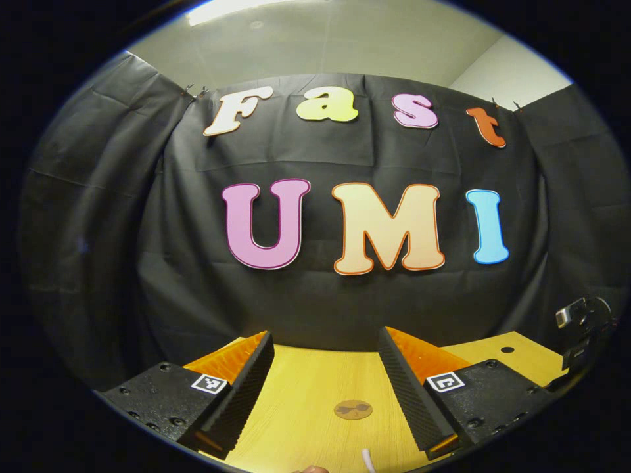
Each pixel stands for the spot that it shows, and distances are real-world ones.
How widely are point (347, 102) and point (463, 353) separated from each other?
107.3cm

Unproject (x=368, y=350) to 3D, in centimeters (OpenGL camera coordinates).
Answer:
(16.9, -42.4, -58.0)

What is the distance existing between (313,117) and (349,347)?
34.53 inches

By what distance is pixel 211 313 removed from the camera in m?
0.640

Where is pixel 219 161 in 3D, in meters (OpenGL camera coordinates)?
(-0.340, 0.299, -0.647)

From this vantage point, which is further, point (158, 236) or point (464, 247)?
point (158, 236)

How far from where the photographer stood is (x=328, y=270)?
1.945 ft

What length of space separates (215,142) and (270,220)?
1.382 feet

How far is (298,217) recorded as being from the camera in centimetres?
60.2

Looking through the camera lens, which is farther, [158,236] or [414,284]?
[158,236]

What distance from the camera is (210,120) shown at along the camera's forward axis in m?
0.665

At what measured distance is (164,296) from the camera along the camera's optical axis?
66.4cm

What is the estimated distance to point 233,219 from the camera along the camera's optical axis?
24.71 inches

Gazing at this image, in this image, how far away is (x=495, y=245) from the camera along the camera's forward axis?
0.521m

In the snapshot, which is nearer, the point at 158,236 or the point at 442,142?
the point at 442,142

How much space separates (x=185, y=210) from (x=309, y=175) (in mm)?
463

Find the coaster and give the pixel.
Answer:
(353, 410)

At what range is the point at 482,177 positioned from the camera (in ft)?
1.749
